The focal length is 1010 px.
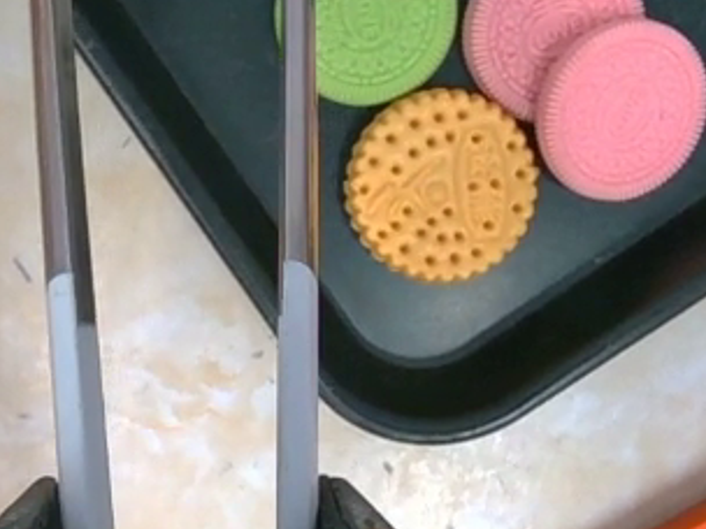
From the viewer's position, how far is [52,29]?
0.136m

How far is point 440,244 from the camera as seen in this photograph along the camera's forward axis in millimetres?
263

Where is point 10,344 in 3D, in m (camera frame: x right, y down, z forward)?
(-0.092, 0.021, 0.261)

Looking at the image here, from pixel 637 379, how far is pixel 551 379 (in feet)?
0.133

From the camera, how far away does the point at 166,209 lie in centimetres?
26.3

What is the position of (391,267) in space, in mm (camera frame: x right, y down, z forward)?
(9, 1, 266)

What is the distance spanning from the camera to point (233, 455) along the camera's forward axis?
272 mm

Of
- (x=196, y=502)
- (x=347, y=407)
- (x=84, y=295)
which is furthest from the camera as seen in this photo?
(x=196, y=502)

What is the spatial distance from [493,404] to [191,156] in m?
0.098

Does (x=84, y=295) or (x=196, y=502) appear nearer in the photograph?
(x=84, y=295)

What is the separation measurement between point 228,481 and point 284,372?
150 mm

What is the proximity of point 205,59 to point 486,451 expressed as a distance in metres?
0.130

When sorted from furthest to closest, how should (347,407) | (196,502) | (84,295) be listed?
(196,502) > (347,407) > (84,295)

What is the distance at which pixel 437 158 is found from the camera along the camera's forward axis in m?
0.260

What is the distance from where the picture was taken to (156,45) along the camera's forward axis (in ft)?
0.847

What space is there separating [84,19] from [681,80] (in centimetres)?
14.7

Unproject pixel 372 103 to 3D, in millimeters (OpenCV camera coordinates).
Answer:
(4, -40, 262)

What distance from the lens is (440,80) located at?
0.880ft

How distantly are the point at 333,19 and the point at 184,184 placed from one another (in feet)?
0.184

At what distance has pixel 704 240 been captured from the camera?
0.885 feet

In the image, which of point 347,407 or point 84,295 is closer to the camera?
point 84,295

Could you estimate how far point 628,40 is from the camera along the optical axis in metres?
0.261

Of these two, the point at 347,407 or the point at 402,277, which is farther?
the point at 402,277
